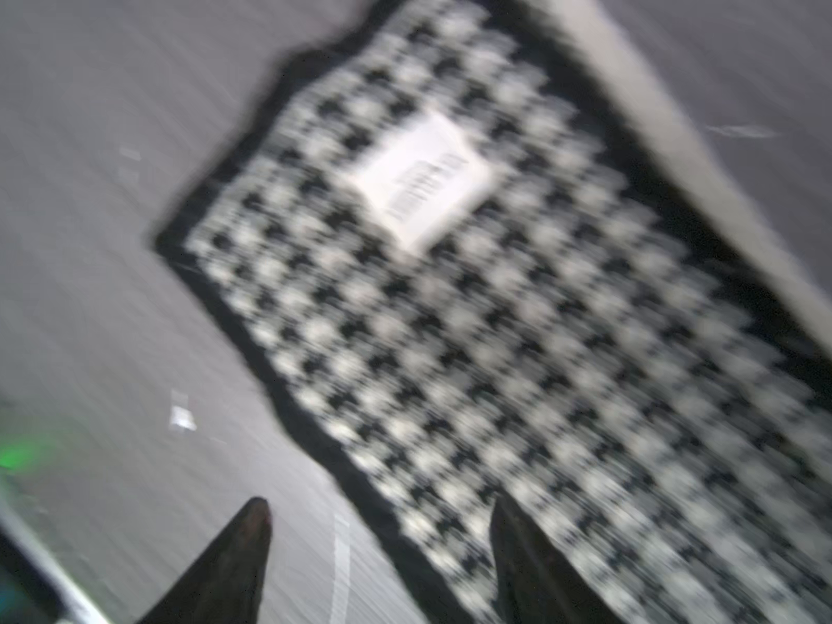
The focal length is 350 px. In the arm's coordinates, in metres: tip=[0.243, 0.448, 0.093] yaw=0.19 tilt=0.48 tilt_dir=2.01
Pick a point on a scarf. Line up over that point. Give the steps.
Scarf: pixel (501, 324)
Spot straight below the gripper: (416, 424)
Offset right in the picture: about 0.039 m
Offset up in the picture: about 0.045 m
Picture right, in the arm's axes = (cos(yaw), sin(yaw)) = (cos(0.19), sin(0.19)) = (0.982, 0.189)
Picture up, in the arm's axes = (-sin(yaw), cos(yaw)) = (-0.189, 0.982)
Move = offset right * picture right + offset up * picture up = 0.039 * (0.982, 0.189) + 0.045 * (-0.189, 0.982) = (0.030, 0.052) m
Target = tip + move = (0.243, 0.448) + (0.030, 0.052) = (0.273, 0.500) m
Distance to move = sqrt(0.030^2 + 0.052^2) = 0.060 m
Lined up to begin with (within 0.02 m)? 0.060 >= 0.02, so no
